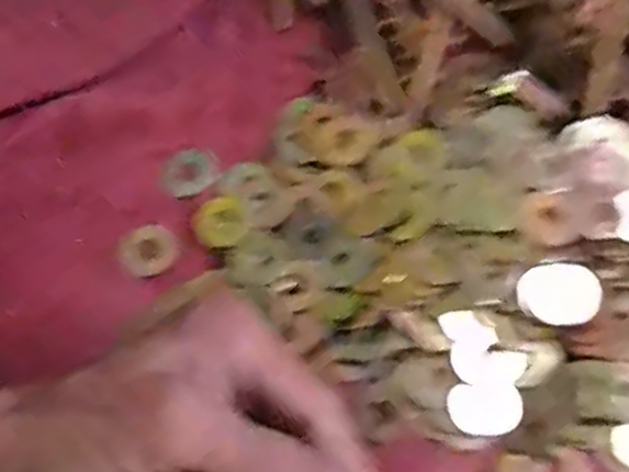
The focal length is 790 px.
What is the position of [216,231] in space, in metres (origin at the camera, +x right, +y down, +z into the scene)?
(-0.044, -0.002, 0.360)

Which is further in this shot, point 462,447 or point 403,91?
point 403,91

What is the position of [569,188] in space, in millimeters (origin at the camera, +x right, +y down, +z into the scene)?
(111, -21, 338)

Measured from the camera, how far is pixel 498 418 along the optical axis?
32.7cm

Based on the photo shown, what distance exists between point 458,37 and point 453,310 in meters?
0.134

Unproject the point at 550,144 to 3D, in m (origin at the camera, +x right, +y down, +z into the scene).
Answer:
(0.106, -0.041, 0.350)

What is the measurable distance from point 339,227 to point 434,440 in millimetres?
100

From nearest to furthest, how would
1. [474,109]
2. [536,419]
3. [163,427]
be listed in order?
1. [163,427]
2. [536,419]
3. [474,109]

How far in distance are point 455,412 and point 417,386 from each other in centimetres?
1.9

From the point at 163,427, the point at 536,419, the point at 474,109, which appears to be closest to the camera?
the point at 163,427

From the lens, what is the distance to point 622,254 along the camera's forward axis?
335mm

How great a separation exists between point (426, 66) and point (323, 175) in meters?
0.072

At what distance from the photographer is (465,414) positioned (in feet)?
1.081

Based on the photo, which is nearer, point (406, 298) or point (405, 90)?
point (406, 298)

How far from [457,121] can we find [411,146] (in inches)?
0.96

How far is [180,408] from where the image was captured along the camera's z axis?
0.792 ft

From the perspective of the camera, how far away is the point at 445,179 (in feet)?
1.142

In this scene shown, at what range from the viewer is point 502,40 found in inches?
14.73

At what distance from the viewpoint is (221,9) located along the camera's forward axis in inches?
16.01

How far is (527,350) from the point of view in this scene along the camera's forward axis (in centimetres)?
32.7

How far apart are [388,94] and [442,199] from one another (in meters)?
0.062

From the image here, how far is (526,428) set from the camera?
1.069 feet

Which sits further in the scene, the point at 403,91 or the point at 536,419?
the point at 403,91
